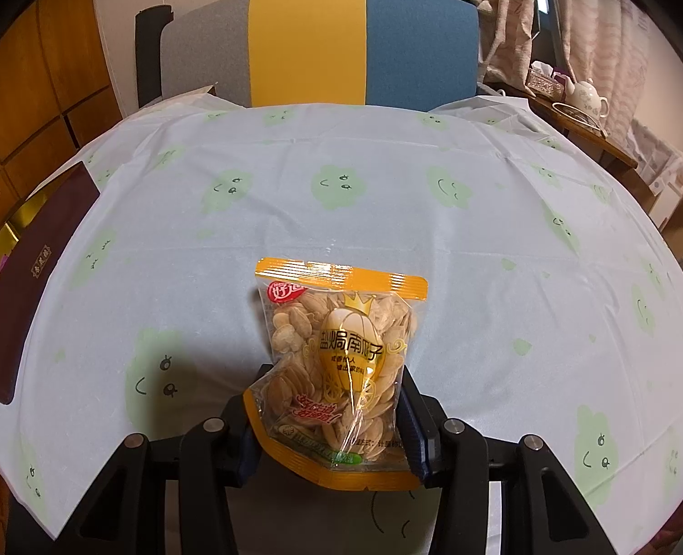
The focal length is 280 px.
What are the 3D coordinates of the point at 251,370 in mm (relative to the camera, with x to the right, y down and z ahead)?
(-42, 43, 120)

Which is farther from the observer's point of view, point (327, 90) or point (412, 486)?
point (327, 90)

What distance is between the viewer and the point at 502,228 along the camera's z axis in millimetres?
193

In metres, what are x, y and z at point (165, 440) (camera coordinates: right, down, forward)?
(-0.056, 0.051, 0.064)

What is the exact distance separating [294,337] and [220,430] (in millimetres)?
49

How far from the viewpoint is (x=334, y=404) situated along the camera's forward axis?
87mm

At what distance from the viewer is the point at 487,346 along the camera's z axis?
0.129 metres

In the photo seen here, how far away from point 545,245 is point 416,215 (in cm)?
11.5

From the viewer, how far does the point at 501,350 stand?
128mm

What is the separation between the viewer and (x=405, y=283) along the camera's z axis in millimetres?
129

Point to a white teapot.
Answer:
(587, 101)

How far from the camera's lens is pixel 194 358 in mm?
121

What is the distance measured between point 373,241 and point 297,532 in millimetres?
163

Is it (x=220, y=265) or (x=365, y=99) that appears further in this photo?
(x=365, y=99)

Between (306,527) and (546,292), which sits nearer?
(306,527)

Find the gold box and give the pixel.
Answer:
(2, 250)

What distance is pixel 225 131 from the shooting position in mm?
306

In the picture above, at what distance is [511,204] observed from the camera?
0.713 feet

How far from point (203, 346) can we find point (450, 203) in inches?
7.94
